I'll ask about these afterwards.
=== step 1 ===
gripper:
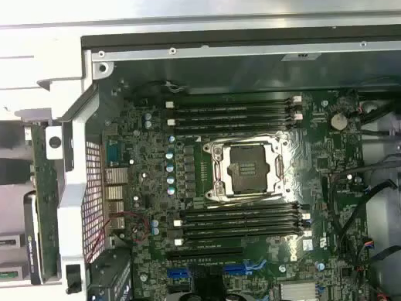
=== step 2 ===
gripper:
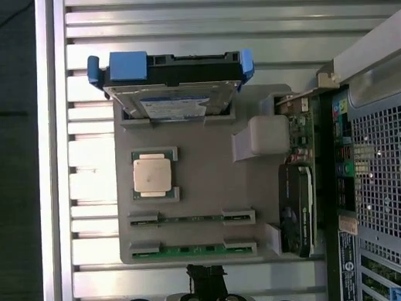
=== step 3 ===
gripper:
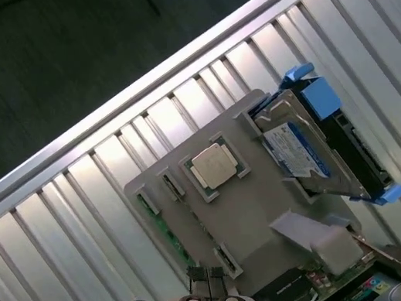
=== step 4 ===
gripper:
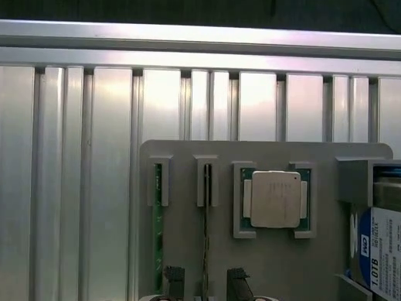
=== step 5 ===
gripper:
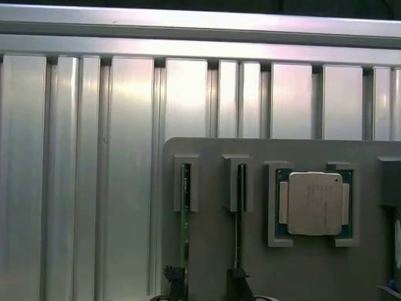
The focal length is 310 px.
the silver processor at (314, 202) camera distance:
20.8 centimeters.
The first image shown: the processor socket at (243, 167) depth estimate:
36.1 centimeters.
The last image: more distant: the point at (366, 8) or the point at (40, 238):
The point at (366, 8).
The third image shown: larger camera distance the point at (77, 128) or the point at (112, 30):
The point at (112, 30).
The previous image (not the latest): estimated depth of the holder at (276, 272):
24.0 centimeters.
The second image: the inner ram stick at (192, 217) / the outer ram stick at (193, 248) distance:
3.5 centimeters.
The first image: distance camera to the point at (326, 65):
27.9 centimeters.
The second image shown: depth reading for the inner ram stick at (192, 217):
35.7 centimeters.
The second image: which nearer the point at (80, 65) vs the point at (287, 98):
The point at (287, 98).
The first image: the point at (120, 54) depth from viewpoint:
21.4 centimeters.
